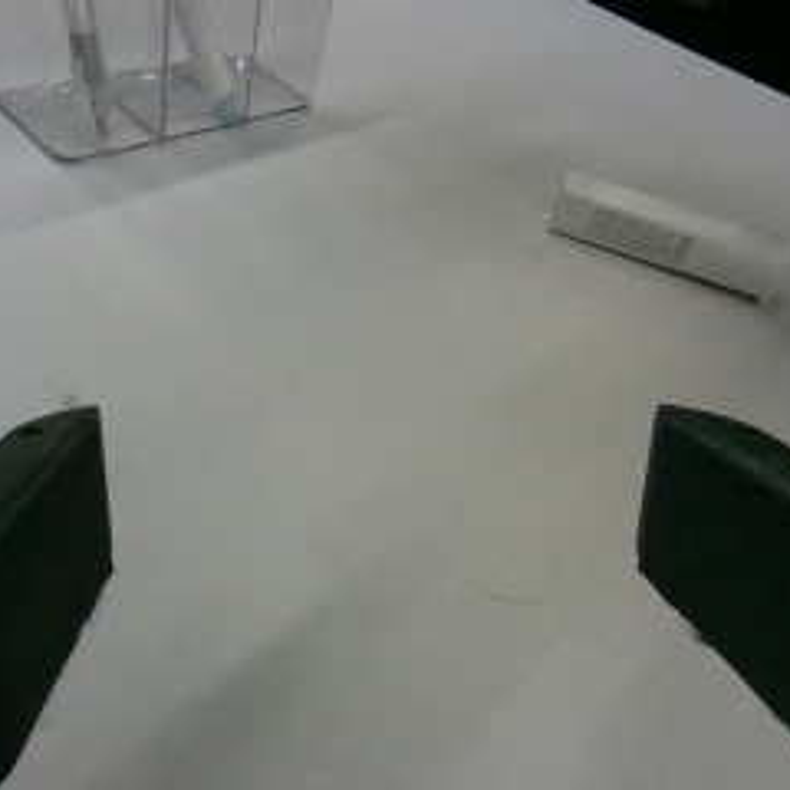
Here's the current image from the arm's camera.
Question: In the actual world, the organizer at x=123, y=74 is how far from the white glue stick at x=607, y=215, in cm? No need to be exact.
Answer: About 19 centimetres.

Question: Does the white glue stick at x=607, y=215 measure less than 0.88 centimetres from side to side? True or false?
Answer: False.

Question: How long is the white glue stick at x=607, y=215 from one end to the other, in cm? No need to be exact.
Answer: About 9 centimetres.

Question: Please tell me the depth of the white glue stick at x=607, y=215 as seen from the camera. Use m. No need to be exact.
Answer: About 0.28 metres.

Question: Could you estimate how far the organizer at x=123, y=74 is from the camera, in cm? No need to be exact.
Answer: About 25 centimetres.

